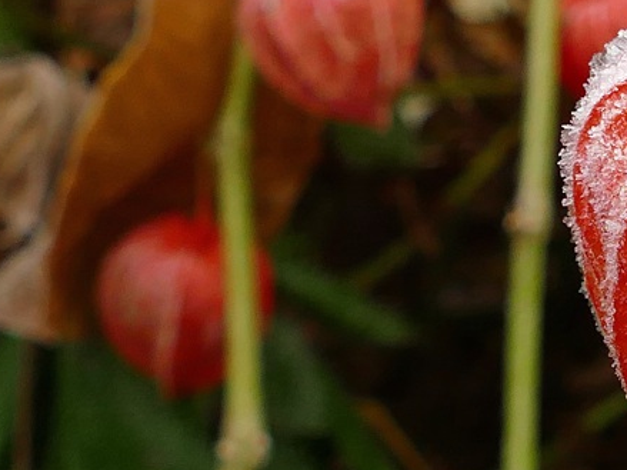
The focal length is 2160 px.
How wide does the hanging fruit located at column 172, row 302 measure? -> approx. 3.8 cm
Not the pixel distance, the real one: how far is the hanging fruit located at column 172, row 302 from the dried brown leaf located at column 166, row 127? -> approx. 4.6 cm
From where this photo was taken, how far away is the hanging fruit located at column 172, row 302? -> approx. 44.7 cm
